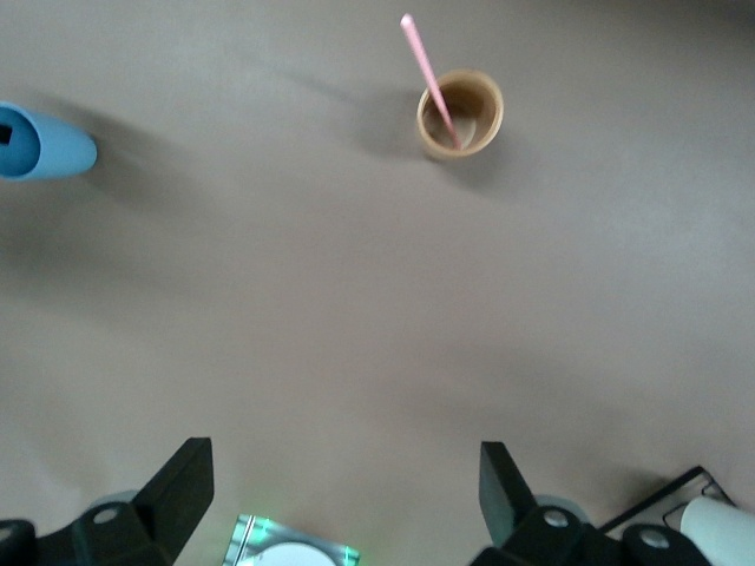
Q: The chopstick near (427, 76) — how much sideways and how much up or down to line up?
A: Right: 56 mm and up: 218 mm.
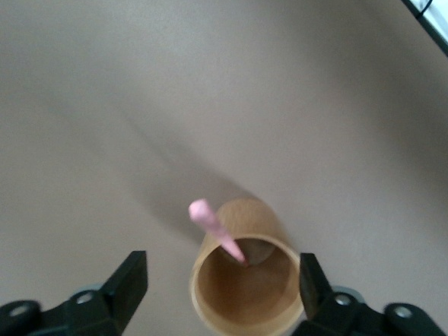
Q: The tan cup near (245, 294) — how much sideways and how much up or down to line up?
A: Right: 12 mm and down: 75 mm.
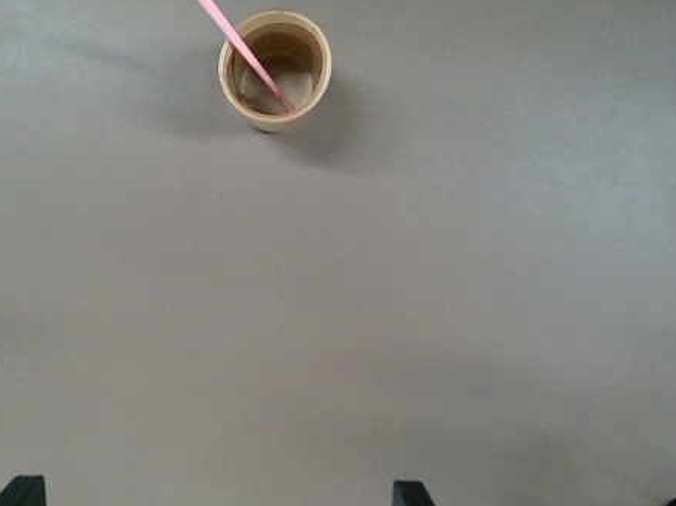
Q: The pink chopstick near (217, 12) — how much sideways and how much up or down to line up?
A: Left: 17 mm and up: 208 mm.
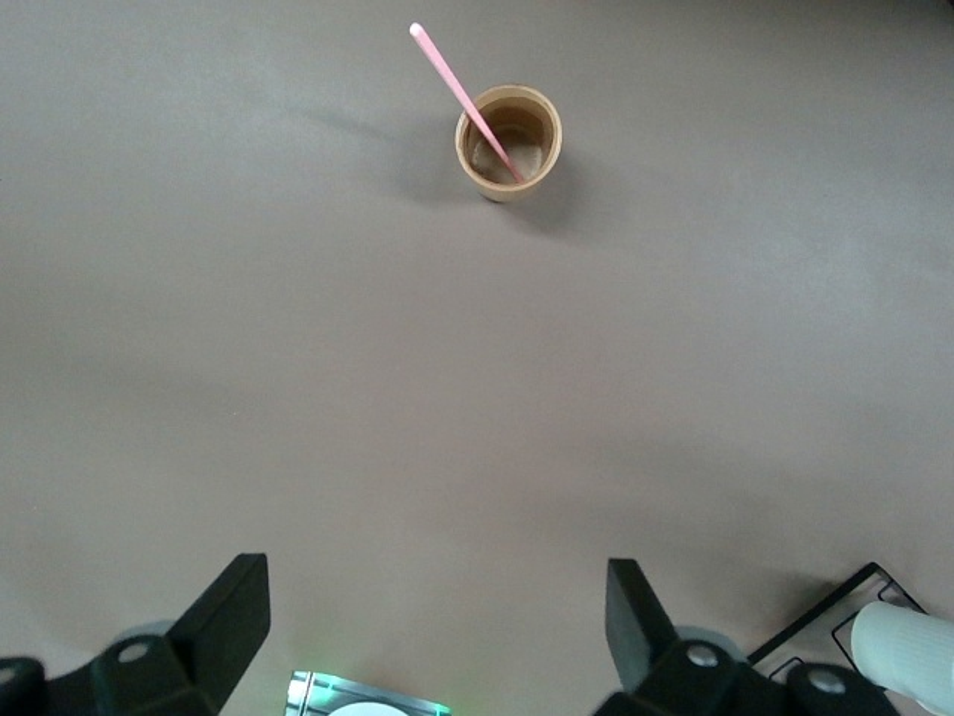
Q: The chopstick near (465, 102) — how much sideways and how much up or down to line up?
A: Right: 3 mm and up: 218 mm.
